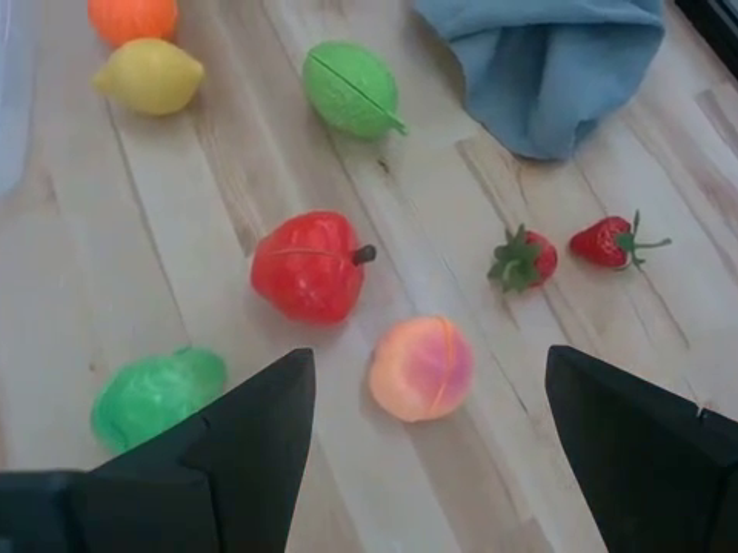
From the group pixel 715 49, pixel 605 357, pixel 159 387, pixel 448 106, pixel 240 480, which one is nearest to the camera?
pixel 240 480

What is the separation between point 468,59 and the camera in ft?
1.091

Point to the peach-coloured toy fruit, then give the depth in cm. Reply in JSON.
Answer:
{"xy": [422, 369], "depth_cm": 24.0}

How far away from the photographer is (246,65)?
34.6 cm

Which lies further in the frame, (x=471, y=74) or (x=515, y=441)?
(x=471, y=74)

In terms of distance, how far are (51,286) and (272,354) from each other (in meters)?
0.128

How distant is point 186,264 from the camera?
291 mm

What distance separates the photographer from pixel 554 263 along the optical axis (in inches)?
11.38

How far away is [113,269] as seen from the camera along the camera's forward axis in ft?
0.938

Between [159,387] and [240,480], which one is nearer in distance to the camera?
[240,480]

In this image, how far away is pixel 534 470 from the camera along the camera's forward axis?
10.53 inches

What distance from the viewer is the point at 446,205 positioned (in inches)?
12.67

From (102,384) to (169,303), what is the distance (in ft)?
0.175

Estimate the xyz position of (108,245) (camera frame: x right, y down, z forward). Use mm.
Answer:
(-150, -18, 291)

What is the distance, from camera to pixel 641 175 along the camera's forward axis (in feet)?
1.136

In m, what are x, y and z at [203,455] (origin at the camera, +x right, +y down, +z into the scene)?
(-0.020, 0.022, 0.062)

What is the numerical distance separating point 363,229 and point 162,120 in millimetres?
148

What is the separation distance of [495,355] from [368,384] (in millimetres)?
77
